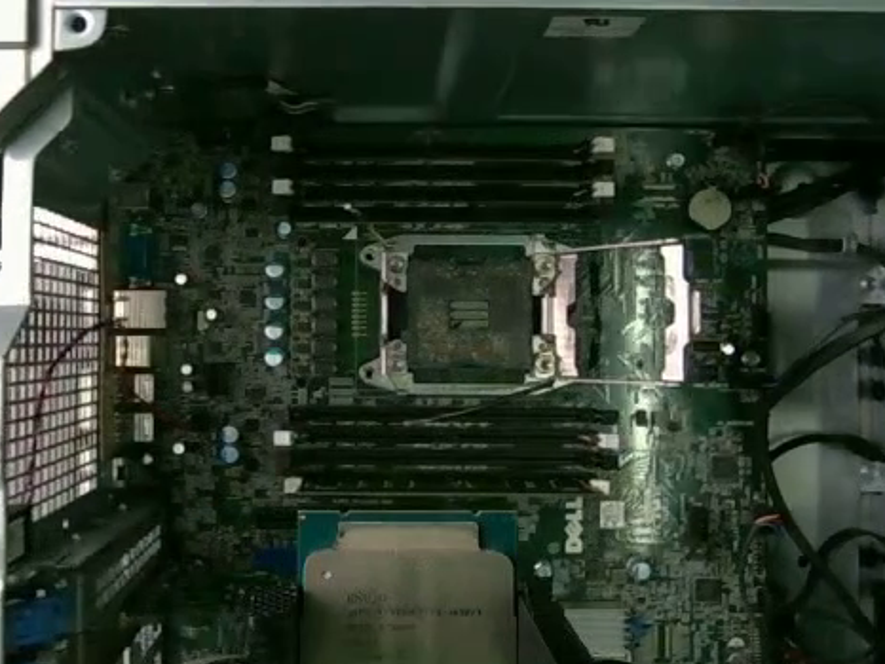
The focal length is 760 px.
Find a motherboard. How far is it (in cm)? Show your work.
Location: (376, 317)
Edge pixels: (114, 403), (748, 415)
Size in the image = sqrt((748 - 114)**2 + (415 - 403)**2) = 634 px
Physical size ~ 29.7 cm
Distance from the camera = focal length * physical size / size in the image = 760 * 29.7 / 634 = 35.6 cm
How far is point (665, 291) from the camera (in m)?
0.351
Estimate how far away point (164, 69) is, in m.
0.277
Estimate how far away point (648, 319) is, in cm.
35.2
